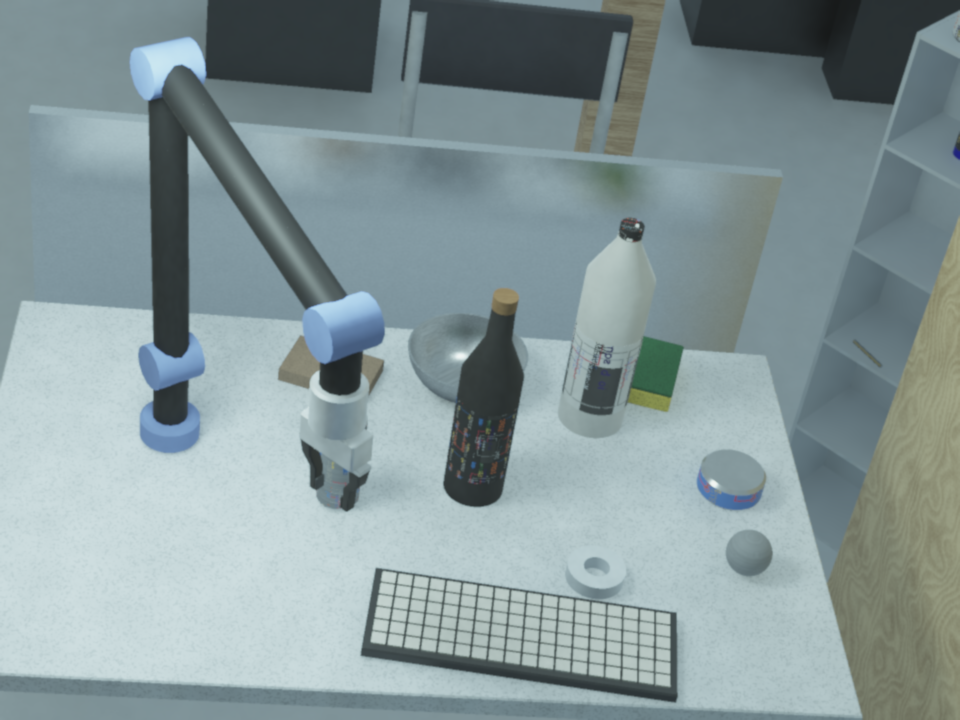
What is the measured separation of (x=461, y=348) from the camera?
2433mm

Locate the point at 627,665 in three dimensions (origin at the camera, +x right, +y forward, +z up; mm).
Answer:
(167, 2028, -345)

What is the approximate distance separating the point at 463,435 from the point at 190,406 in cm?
35.4

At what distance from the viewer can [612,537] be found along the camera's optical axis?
7.252 feet

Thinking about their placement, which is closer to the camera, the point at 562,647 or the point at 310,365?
the point at 562,647

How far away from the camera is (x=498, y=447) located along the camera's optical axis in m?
2.164

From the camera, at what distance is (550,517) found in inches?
87.55

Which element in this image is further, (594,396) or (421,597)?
(594,396)

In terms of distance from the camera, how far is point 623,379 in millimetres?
2298

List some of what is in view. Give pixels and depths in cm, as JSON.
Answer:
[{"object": "keyboard", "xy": [522, 635], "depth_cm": 204.6}, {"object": "sponge", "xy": [655, 374], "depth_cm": 242.0}]

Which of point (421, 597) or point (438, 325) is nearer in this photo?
point (421, 597)

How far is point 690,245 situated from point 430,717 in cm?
99.6

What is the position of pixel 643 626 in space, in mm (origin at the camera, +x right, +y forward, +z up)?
(189, 2078, -308)

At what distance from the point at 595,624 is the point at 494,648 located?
0.127m

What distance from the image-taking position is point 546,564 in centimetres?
215.9

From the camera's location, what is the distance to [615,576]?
213.2cm

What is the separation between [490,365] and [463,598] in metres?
0.272

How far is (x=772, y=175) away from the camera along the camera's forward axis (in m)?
2.556
